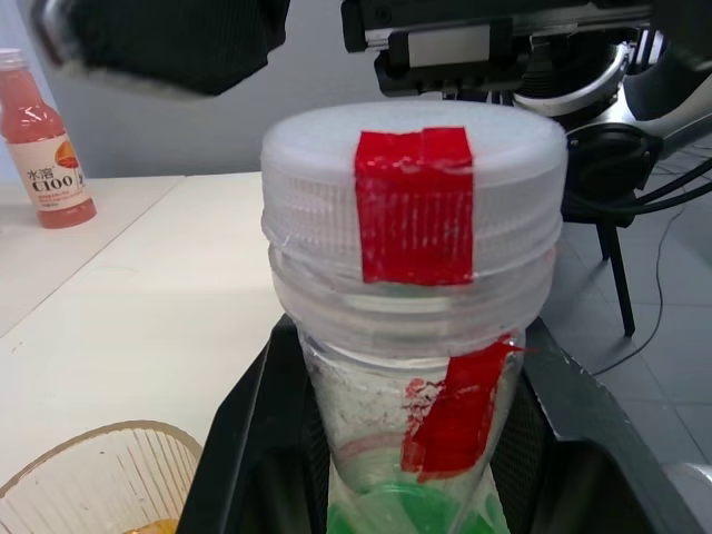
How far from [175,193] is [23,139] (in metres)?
0.178

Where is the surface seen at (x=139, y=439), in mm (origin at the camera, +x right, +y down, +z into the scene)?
(-75, 60, 152)

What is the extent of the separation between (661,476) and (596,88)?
26.2 centimetres

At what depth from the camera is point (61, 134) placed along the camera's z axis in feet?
1.672

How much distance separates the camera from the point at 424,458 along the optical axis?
0.203ft

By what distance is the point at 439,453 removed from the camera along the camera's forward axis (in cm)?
6.1

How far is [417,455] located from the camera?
6.2cm

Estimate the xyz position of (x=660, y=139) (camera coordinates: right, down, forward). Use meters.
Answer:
(0.189, -0.079, 0.265)

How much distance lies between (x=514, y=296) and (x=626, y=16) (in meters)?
0.074

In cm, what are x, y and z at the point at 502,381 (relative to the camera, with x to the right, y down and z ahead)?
(2.0, 1.5, 5.9)

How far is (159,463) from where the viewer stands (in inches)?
6.11

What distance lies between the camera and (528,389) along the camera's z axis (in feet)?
0.194

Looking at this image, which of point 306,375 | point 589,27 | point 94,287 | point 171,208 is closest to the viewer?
point 306,375

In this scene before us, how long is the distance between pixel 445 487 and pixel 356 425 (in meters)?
0.017

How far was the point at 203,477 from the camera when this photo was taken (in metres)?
0.055

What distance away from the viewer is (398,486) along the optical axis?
66 millimetres

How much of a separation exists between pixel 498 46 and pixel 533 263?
0.064 m

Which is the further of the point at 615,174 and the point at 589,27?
the point at 615,174

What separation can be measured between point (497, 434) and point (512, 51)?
82 mm

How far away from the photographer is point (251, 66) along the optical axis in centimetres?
8.2

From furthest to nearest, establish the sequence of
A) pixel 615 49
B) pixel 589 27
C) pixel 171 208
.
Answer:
pixel 171 208 > pixel 615 49 > pixel 589 27

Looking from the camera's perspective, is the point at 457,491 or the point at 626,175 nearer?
the point at 457,491

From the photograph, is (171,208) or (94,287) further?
(171,208)
